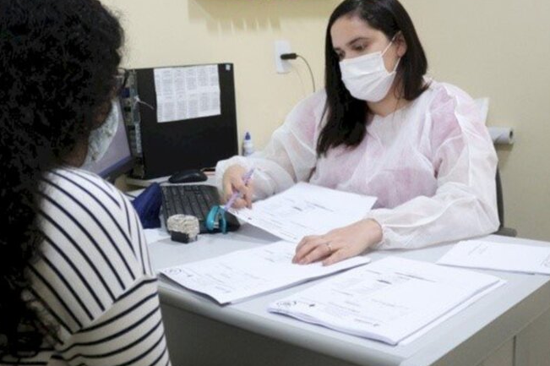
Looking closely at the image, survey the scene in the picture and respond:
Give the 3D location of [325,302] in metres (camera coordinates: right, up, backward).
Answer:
(0.08, -0.18, -0.97)

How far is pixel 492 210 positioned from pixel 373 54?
0.49 meters

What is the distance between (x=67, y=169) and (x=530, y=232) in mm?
2087

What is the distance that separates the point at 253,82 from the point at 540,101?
3.43 feet

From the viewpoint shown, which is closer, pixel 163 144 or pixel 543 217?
pixel 163 144

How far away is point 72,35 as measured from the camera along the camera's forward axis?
759mm

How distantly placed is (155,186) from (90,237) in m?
0.88

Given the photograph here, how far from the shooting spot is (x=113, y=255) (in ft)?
2.35

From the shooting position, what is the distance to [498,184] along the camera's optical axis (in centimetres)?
171

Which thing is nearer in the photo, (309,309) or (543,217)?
(309,309)

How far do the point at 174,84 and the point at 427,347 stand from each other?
1404 mm

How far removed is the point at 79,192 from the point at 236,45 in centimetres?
172

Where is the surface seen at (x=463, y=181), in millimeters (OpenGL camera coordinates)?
(410, 4, -1412)

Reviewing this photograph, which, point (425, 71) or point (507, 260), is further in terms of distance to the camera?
point (425, 71)

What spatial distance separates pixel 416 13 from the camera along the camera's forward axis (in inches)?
102

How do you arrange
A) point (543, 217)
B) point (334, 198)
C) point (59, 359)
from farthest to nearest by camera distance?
point (543, 217) > point (334, 198) > point (59, 359)

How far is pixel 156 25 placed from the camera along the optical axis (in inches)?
81.2

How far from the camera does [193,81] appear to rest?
2.09 meters

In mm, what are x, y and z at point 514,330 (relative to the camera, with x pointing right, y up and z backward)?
(351, -216, -962)

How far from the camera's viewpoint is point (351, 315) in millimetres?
912

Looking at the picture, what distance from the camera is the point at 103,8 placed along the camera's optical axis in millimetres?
818

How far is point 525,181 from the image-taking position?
2429 mm

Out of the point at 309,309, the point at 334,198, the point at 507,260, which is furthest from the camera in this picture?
the point at 334,198
